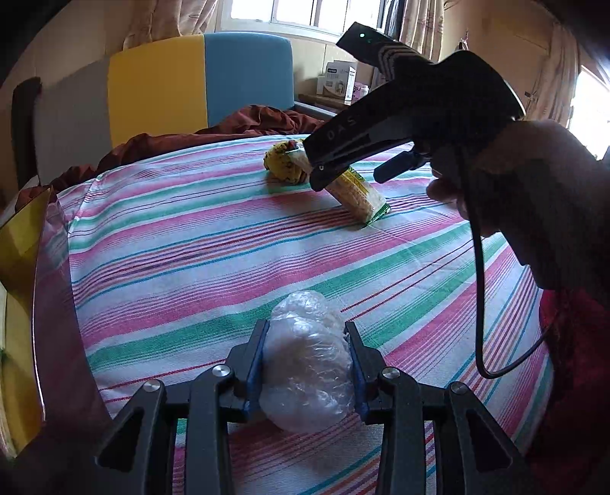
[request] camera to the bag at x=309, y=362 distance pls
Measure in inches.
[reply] 3.4 inches from the camera.
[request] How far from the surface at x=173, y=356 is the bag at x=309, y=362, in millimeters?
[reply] That's roughly 75 millimeters.
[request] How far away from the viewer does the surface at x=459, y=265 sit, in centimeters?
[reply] Depth: 18.9 centimeters.
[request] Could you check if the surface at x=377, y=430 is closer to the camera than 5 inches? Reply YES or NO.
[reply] YES
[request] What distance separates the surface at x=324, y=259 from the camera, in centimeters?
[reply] Roughly 17.3 centimeters from the viewpoint.
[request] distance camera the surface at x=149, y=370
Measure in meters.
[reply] Estimated at 0.095 meters.
